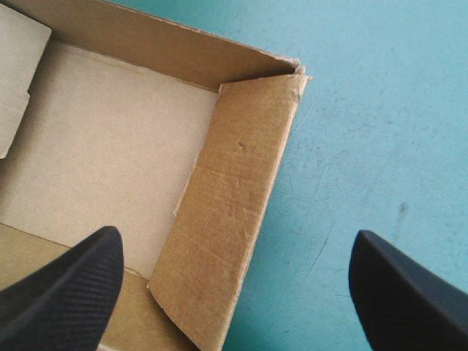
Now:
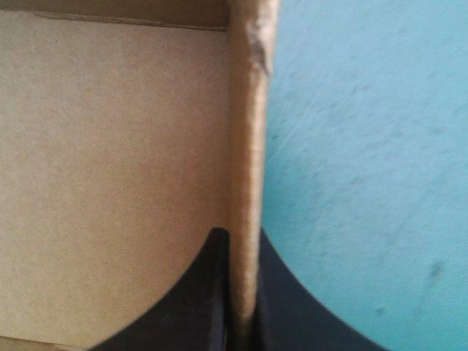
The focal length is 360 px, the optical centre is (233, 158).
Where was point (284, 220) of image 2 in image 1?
[301, 175]
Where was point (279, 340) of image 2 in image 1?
on the gripper
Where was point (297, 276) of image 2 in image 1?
[311, 210]
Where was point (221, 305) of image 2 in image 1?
on the gripper
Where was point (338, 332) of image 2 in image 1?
on the gripper
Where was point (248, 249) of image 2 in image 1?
moved
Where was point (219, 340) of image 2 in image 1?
on the gripper
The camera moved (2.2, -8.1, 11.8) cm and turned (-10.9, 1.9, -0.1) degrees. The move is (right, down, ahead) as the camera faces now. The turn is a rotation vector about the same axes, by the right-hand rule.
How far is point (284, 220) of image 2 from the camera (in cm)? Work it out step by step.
Match in image 1: (301, 175)
Lens distortion: small
Without the rotation = (301, 175) rotated by (10.9, -1.9, 0.1) degrees = (289, 106)
Shift in y = 106 − 220 = -114 px
Pixels from centre = 106 − 158 = -52 px
Depth = (focal length × move down − pixels from centre × move ahead) / shift = (360 × (-8.1) − (-52) × 11.8) / (-114) = (-2916 − (-613.6)) / (-114) = -2302.4 / (-114) = 20.2 cm
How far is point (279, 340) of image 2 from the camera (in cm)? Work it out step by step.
Match in image 1: it moves with the camera, so can't triangulate
Depth ≈ 6.2 cm
